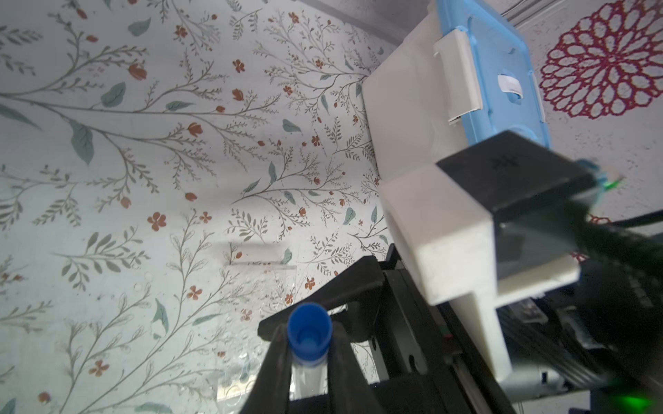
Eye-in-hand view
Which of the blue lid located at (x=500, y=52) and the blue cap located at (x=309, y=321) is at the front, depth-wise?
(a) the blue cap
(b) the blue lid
(a)
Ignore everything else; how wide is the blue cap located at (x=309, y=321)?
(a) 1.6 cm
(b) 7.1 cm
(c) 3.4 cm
(a)
